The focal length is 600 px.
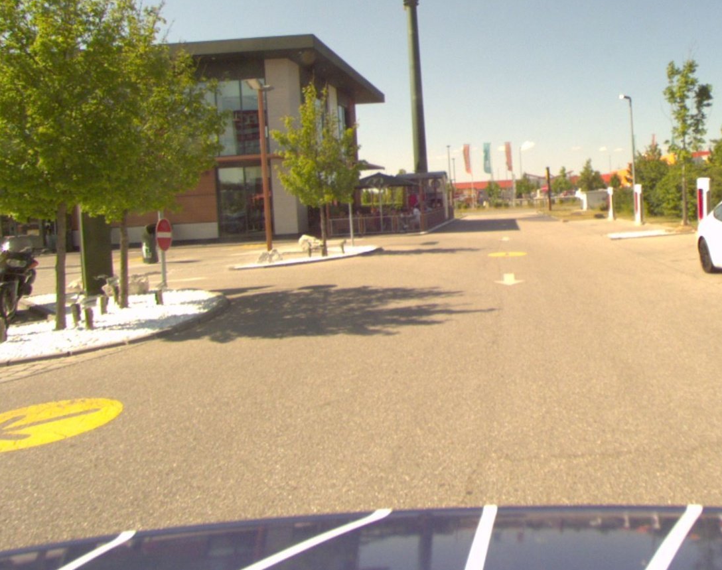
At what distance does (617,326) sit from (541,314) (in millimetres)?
1233

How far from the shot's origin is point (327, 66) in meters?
30.7

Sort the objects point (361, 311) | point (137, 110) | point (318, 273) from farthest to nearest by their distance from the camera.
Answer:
point (318, 273)
point (361, 311)
point (137, 110)

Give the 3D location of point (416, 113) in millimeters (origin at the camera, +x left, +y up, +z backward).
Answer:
(-4235, 12505, -43377)

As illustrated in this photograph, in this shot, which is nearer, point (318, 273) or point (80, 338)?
point (80, 338)

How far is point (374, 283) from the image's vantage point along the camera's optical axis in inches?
495

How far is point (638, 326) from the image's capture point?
23.0 ft

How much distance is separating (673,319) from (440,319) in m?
3.12

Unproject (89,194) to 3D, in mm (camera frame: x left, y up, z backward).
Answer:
(3070, 1125, -7925)

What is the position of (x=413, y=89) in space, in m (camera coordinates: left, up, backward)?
(-4.01, 14.27, -43.30)

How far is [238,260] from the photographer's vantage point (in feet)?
72.6

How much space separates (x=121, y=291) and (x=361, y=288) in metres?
4.01

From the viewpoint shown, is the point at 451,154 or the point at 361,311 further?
the point at 451,154

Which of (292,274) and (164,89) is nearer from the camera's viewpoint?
(164,89)

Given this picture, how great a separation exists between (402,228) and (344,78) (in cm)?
1018

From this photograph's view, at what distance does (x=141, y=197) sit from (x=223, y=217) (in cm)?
2285

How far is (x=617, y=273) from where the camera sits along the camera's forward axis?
1142 centimetres

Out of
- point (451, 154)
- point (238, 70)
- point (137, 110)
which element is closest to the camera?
point (137, 110)

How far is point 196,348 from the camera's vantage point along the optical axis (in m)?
7.90

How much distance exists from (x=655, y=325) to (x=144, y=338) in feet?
20.8

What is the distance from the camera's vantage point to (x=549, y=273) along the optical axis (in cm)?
1210

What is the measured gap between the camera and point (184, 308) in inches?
424

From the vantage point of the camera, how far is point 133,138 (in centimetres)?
849
